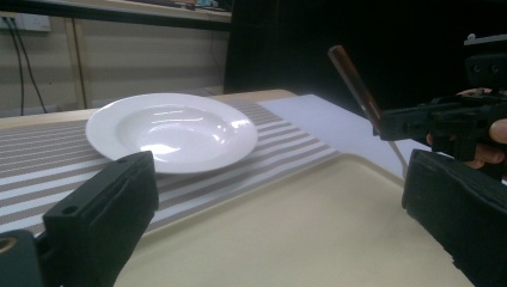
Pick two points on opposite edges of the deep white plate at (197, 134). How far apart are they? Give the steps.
True size ≈ 20.5 cm
Edge pixels: (86, 133), (256, 133)
Size in pixels = 256 - 86 = 170 px
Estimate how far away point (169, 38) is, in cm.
150.9
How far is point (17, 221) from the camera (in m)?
0.218
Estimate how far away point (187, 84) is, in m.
1.724
